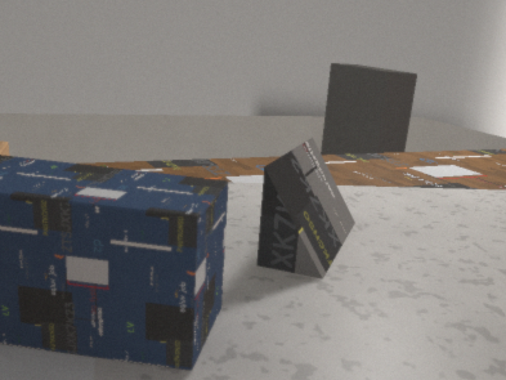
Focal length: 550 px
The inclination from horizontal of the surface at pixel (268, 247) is 90 degrees.
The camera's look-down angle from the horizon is 16 degrees.
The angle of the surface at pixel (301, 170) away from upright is 34 degrees.
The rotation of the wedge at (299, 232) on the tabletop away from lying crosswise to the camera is 70 degrees.
